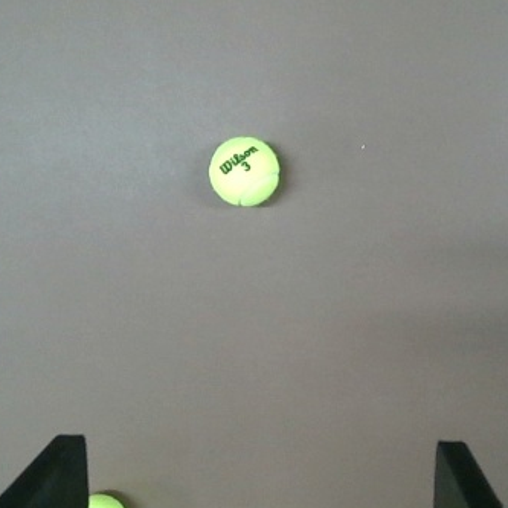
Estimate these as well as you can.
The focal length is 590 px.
Query: width check, the tennis ball at (244, 168) vs 10 centimetres: is it wider
Answer yes or no.
Result: no
Query: Can you tell how far the tennis ball at (244, 168) is from the camera? No need to be exact.
Result: 56 centimetres
